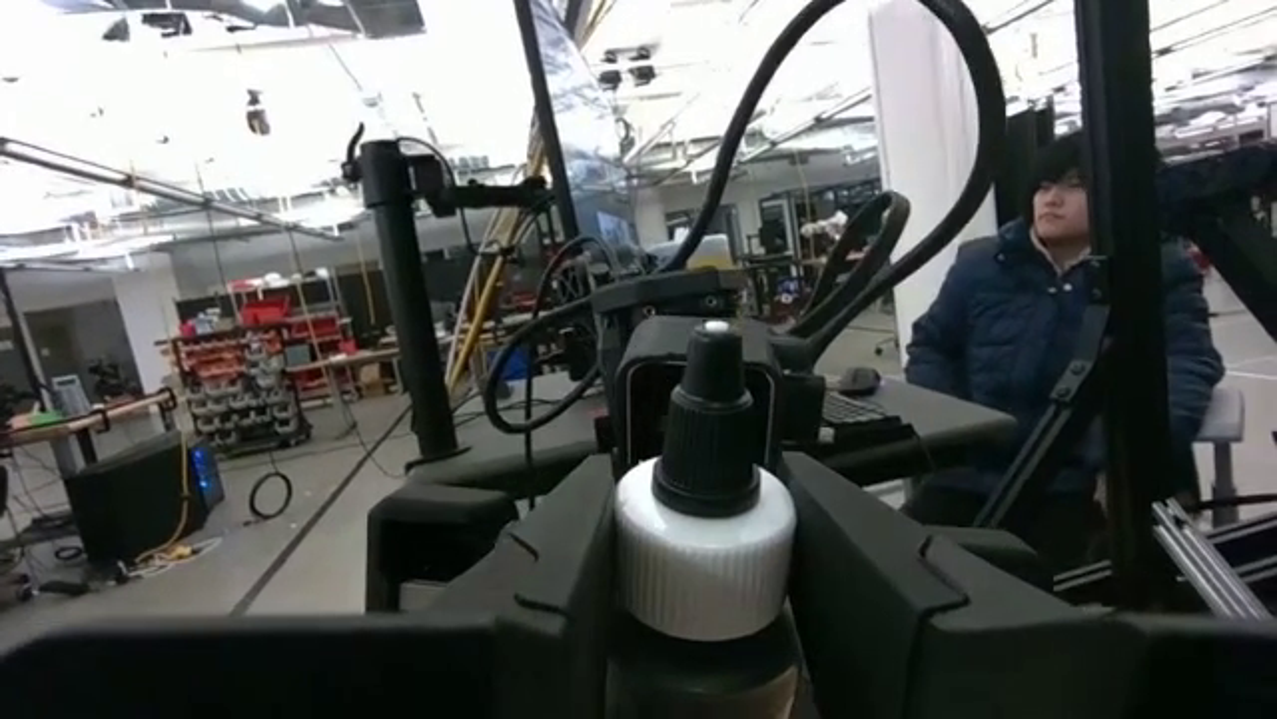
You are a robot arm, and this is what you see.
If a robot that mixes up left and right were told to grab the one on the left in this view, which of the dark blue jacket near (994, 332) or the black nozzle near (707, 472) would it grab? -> the dark blue jacket
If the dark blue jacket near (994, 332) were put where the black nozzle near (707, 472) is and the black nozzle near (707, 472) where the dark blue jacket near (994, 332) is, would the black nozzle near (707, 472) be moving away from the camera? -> yes
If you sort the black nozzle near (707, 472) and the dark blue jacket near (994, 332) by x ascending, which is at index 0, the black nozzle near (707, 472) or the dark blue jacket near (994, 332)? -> the black nozzle
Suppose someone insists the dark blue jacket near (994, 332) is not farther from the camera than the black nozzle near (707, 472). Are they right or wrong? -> wrong
